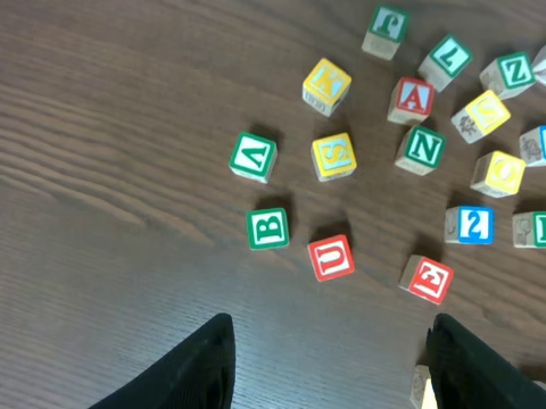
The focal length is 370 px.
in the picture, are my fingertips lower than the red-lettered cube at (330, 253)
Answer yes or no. Yes.
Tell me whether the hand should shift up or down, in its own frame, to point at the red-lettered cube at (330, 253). Down.
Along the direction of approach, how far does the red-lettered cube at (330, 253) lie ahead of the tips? About 17.1 centimeters.
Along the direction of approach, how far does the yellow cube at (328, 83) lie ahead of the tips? About 24.4 centimeters.
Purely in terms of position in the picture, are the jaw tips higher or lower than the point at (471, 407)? Higher.
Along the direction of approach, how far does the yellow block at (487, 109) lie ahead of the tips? About 24.5 centimeters.
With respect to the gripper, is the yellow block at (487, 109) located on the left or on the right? Right.
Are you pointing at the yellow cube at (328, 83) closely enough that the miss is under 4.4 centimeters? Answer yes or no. Yes.
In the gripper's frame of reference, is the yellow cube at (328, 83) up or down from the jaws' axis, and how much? Up by 2.9 centimeters.
